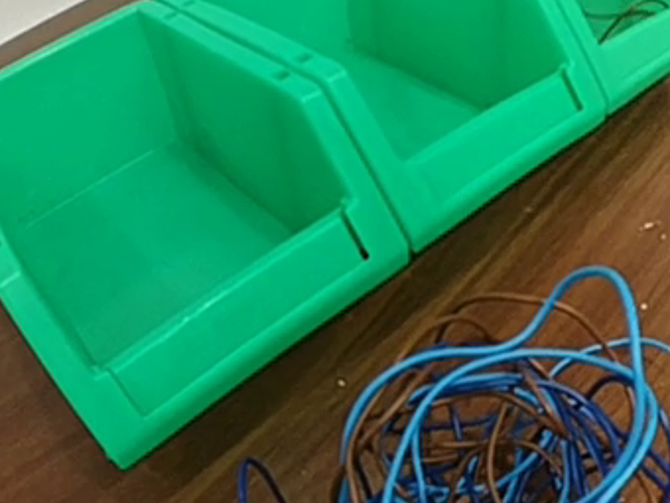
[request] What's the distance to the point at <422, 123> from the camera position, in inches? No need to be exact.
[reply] 13 in
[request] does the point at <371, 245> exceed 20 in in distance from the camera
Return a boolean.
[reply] False
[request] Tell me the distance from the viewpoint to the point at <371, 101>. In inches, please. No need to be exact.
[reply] 13 in
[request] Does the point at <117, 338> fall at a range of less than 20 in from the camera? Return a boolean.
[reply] True
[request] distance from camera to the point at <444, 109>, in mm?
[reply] 330 mm
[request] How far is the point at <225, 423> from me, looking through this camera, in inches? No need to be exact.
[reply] 9 in
